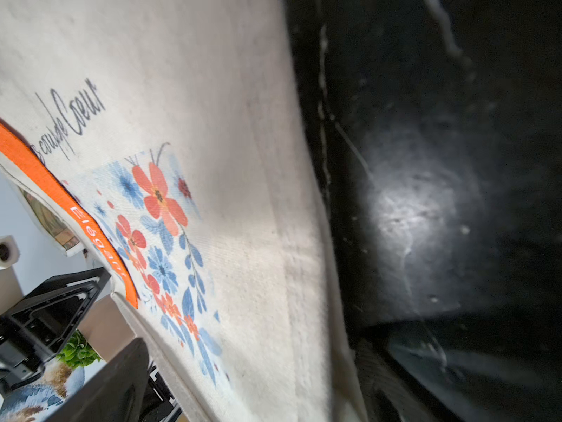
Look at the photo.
Which is nearer in depth, the point at (398, 64) or the point at (115, 159)?
the point at (398, 64)
How far does the point at (439, 242) lie from the point of view of this shot?
5.9 cm
Let me know the depth of the point at (134, 277).
21.6 cm
Checking: how far is the point at (13, 383) from my camera right now?
20.7 cm
As seen in the photo, which lies farther from the camera: the point at (164, 269) or the point at (515, 296)?
the point at (164, 269)
